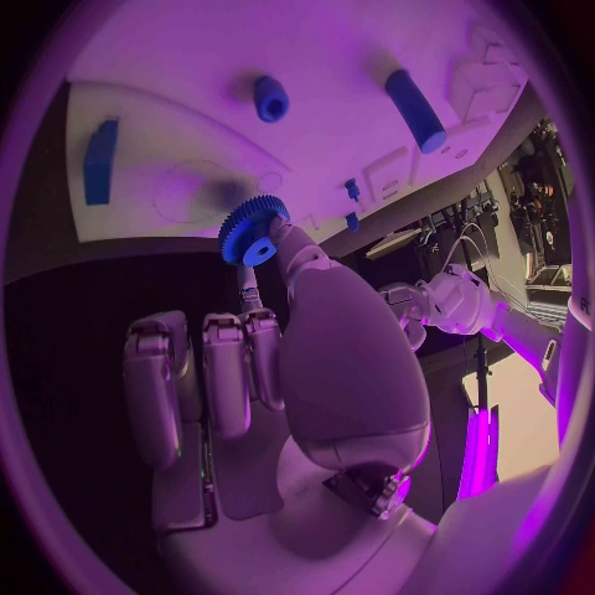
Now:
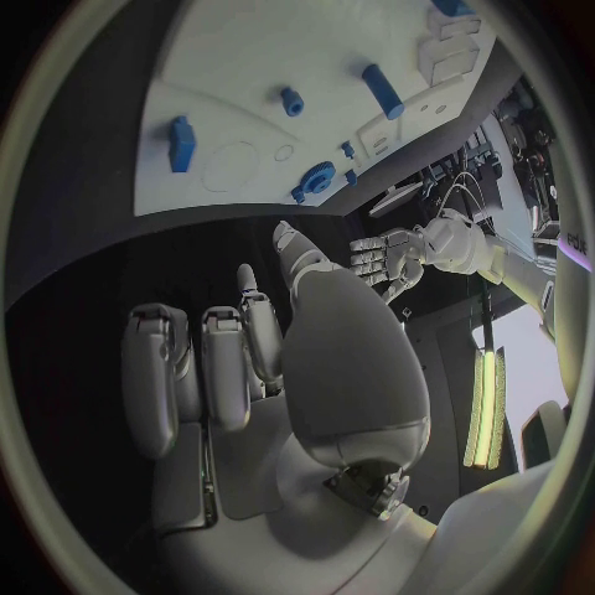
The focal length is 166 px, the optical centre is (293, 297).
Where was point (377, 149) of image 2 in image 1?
[385, 193]
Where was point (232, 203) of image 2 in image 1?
[203, 236]
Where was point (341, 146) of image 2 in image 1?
[344, 185]
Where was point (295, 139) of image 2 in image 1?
[283, 165]
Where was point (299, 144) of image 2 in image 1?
[289, 173]
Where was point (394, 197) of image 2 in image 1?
[392, 242]
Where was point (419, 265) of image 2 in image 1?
[421, 327]
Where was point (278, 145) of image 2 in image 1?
[259, 171]
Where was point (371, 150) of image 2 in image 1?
[378, 193]
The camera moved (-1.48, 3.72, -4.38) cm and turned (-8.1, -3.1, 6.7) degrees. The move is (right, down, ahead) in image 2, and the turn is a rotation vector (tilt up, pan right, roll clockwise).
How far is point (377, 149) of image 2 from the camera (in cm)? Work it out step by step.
In image 1: (385, 193)
Lens distortion: too large to triangulate
Depth by eye ≈ 21.8 cm
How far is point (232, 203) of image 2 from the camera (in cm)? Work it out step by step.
In image 1: (203, 236)
Lens distortion: too large to triangulate
Depth by eye ≈ 20.8 cm
